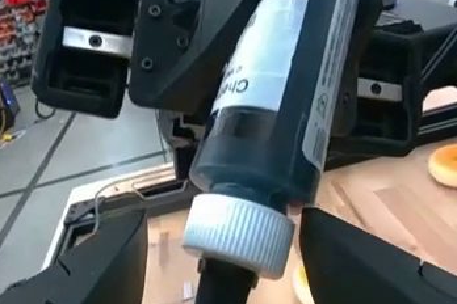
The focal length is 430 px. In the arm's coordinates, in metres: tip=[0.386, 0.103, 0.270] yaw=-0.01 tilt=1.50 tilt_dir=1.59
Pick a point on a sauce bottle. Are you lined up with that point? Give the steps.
Sauce bottle: pixel (276, 121)
Where the gripper would land, going straight down: (226, 223)
Offset right in the picture ≈ 0.018 m
Offset up in the picture ≈ 0.004 m
Picture right, in the arm's axes = (cos(yaw), sin(yaw)) = (cos(-0.01), sin(-0.01)) = (1.000, -0.010)
Picture up, in the arm's axes = (-sin(yaw), cos(yaw)) = (0.010, 1.000)
Move = offset right × picture right + offset up × picture up = 0.018 × (1.000, -0.010) + 0.004 × (0.010, 1.000) = (0.018, 0.004) m
Goal = tip + move = (0.386, 0.103) + (0.018, 0.004) = (0.404, 0.107) m
Distance to move = √(0.018² + 0.004²) = 0.018 m
Lined up (within 0.02 m)? 0.018 < 0.02, so yes
